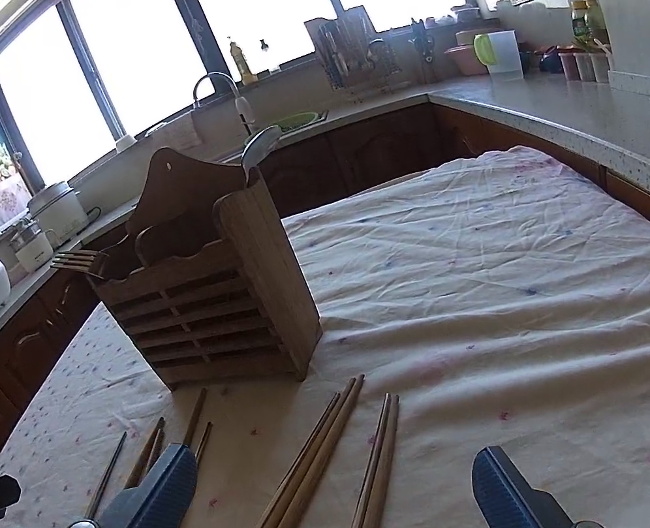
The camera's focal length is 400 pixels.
relative depth the point at <15, 397> wrt the point at <248, 164> (cm): 64.6
estimated depth of the point at <521, 446> (cm): 16.9
distance from camera to the point at <582, 96> (cm): 61.2
the point at <587, 335> camera range (cm): 21.0
distance camera to the point at <382, 64> (cm): 149.4
